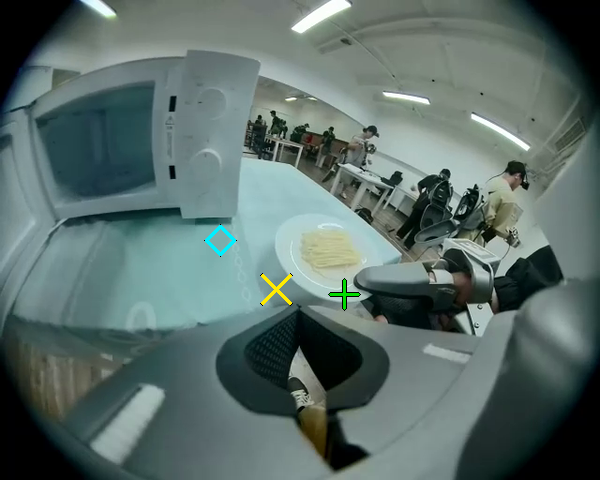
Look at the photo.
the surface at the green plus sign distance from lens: 0.140 m
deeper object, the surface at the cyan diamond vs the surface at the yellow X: the surface at the cyan diamond
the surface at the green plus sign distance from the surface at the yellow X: 0.085 m
